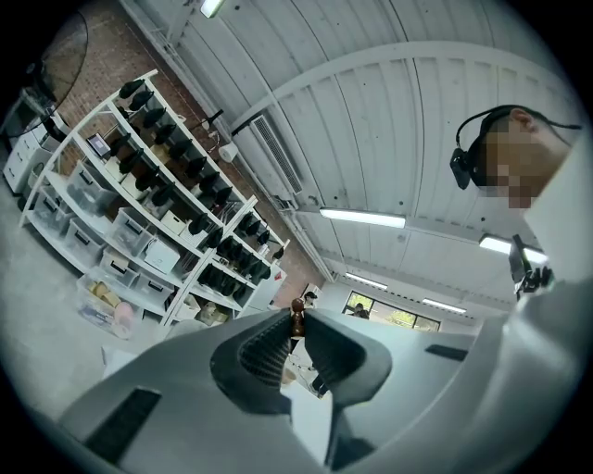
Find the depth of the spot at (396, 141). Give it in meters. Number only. 1.20
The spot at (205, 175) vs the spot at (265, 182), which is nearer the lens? spot at (205, 175)
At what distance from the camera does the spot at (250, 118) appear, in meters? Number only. 1.74
